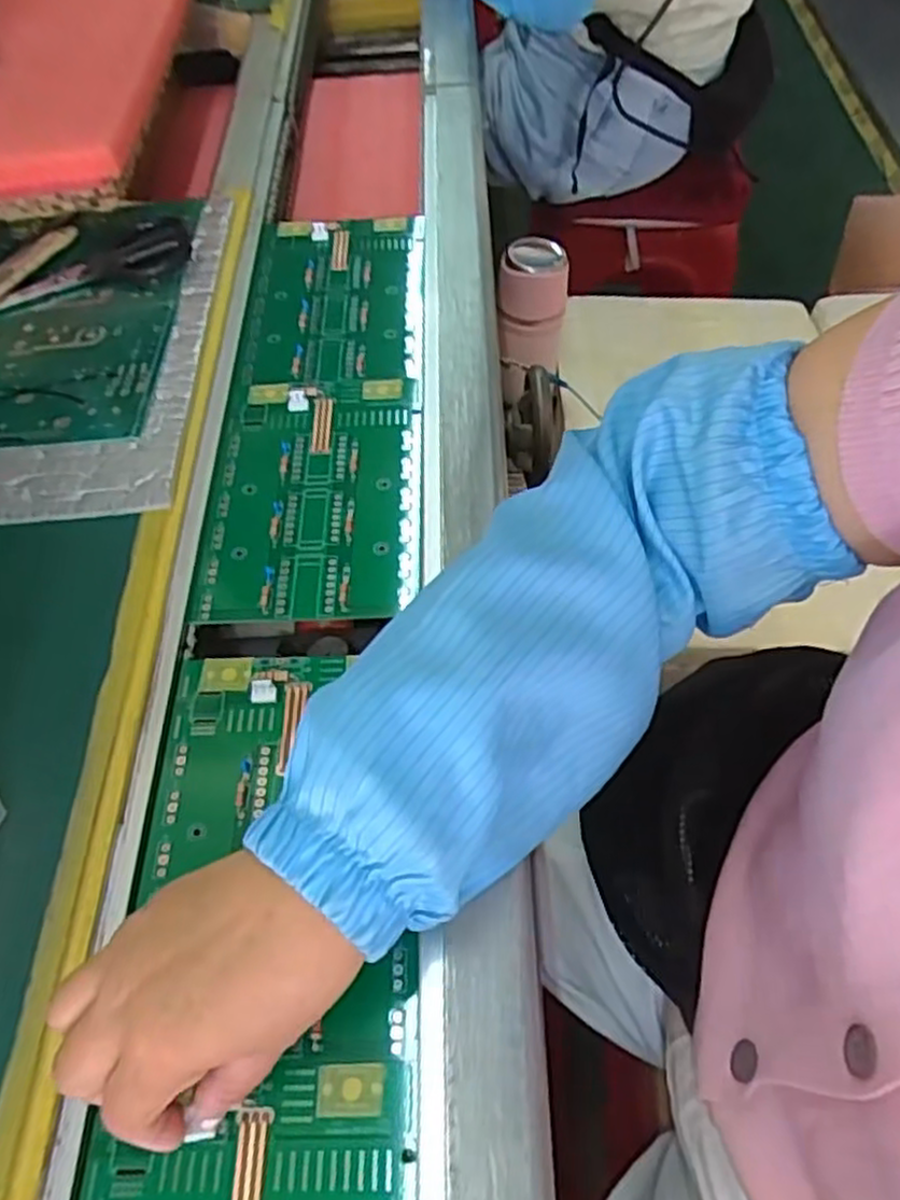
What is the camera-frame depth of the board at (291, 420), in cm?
51.1
